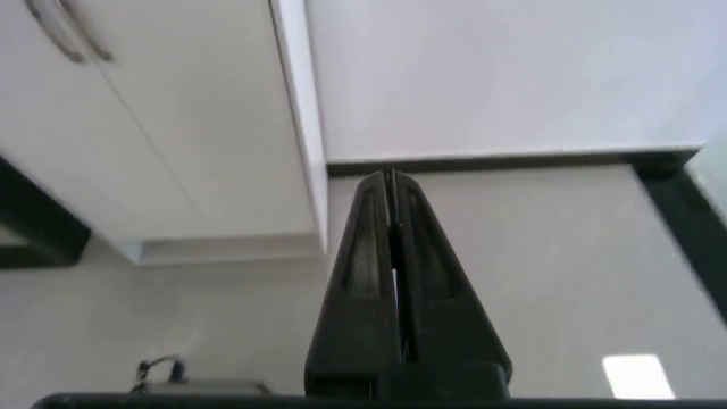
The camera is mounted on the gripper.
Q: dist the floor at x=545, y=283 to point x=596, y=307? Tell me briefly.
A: Roughly 147 mm.
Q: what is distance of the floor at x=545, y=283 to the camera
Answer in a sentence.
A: The camera is 1113 mm from the floor at x=545, y=283.
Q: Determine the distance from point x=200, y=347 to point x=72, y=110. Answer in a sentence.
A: That's roughly 682 mm.
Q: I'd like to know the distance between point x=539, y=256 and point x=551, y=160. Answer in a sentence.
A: I get 399 mm.
